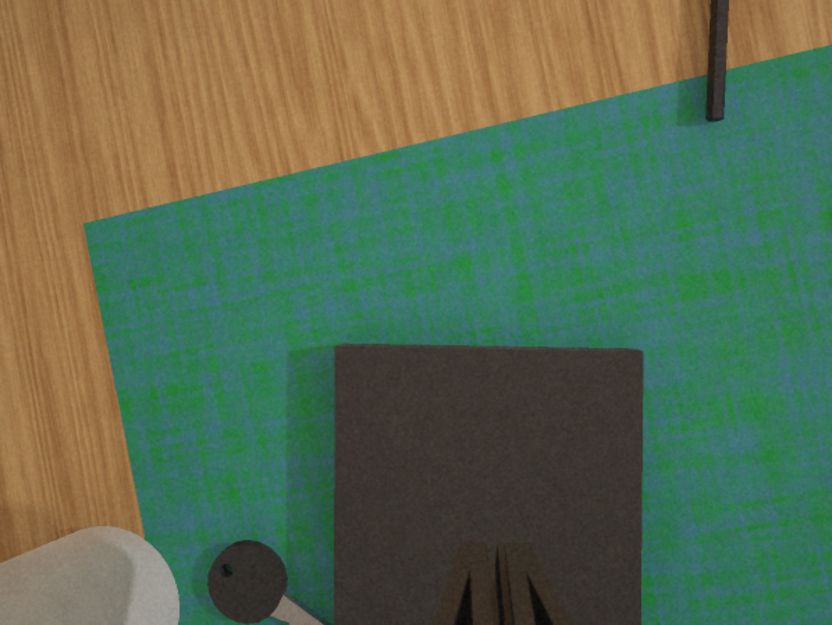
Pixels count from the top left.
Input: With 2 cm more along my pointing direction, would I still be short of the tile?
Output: yes
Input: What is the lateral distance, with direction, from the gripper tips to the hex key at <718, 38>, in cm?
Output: right: 6.1 cm
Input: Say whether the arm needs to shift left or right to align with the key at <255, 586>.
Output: left
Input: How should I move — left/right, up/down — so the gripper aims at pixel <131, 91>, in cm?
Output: left: 10.1 cm; up: 6.7 cm
